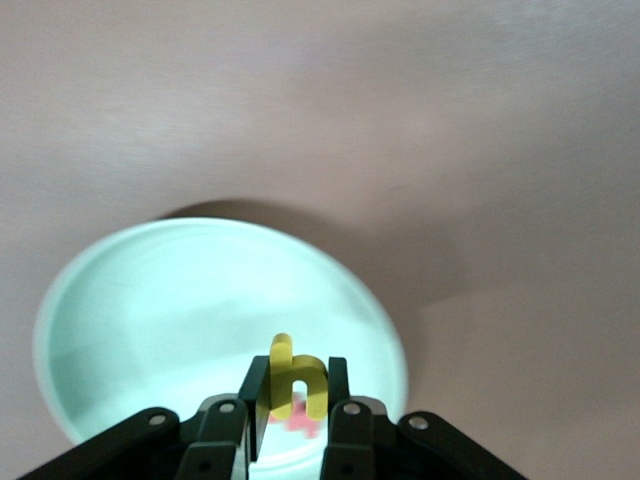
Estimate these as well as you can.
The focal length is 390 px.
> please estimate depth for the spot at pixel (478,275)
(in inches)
That's 8.3 inches.
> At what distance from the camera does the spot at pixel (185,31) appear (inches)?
About 6.9 inches.
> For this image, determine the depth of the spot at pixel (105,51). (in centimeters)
17.9 centimeters, roughly.
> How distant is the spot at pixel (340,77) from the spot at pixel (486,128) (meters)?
About 0.074 meters.
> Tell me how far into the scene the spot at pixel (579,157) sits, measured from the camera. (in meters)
It's 0.188 meters away.
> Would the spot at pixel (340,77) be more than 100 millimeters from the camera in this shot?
Yep.
